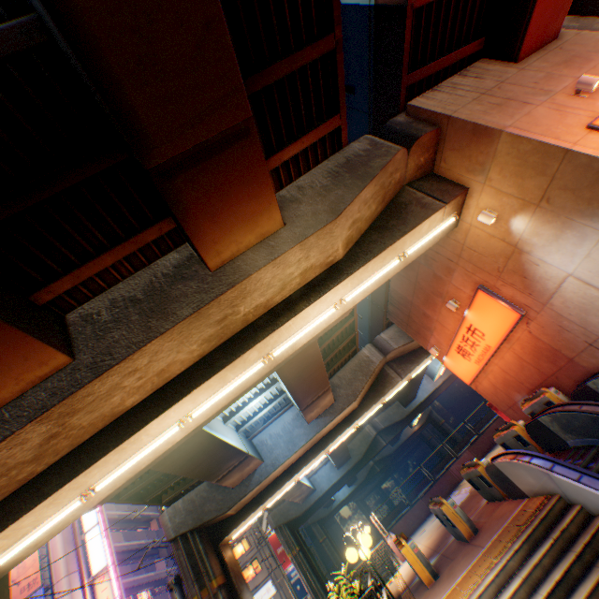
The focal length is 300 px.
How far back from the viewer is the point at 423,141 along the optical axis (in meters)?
8.75

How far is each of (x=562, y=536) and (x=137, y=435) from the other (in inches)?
356

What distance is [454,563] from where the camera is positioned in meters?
8.31

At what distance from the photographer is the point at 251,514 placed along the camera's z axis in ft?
56.2

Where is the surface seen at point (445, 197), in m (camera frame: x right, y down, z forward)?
(4.38, -3.09, 9.02)

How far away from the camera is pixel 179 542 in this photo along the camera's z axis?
52.5ft

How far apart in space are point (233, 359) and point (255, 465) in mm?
12879

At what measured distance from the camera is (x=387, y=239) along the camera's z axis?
845 centimetres

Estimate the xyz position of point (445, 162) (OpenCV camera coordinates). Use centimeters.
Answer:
(446, -420, 917)

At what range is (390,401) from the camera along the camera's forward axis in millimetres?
37375

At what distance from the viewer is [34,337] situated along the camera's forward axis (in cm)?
546

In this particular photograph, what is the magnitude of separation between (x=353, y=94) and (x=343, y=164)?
401 cm

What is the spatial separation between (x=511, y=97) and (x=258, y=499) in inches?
833

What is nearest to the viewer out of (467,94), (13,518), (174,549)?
(13,518)

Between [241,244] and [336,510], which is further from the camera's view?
[336,510]

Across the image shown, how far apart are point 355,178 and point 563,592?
9.45 meters

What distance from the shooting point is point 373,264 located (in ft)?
27.4

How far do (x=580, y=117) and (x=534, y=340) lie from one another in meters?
6.76

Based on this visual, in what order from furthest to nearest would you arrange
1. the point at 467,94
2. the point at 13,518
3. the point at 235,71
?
the point at 467,94
the point at 13,518
the point at 235,71

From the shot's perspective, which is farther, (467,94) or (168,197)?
(467,94)

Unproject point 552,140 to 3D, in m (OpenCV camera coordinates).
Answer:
(5.77, -3.62, 6.83)

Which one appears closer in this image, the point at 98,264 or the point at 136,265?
the point at 98,264

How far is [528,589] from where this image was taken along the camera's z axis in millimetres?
5695
